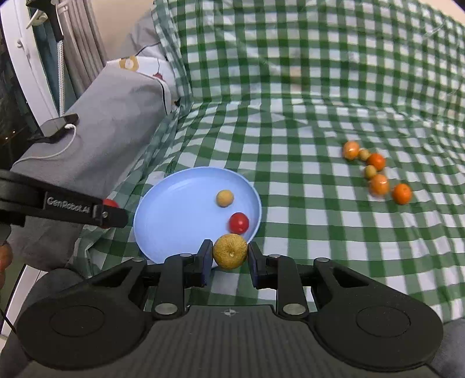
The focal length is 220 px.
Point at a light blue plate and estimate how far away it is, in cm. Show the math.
Location: (180, 213)
Edge pixels: (133, 225), (259, 196)
Size in pixels = √((259 − 133)² + (225 − 196)²) = 129 px
Physical size ≈ 20.2 cm
Distance from the camera = focal length × physical size / size in pixels = 220 × 20.2 / 129 = 34.4 cm
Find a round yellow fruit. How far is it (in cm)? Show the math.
Location: (230, 248)
Edge pixels: (230, 233), (230, 269)
Size in pixels = 269 − 233 = 36 px
Physical size ≈ 2.3 cm
Distance from the camera = focal length × physical size / size in pixels = 220 × 2.3 / 36 = 14.1 cm
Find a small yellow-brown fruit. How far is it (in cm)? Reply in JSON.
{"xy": [370, 171], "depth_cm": 34.8}
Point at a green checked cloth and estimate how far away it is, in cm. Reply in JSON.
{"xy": [276, 83], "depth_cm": 58.2}
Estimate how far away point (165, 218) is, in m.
0.342
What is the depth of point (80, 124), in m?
0.327
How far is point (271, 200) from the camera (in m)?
0.353
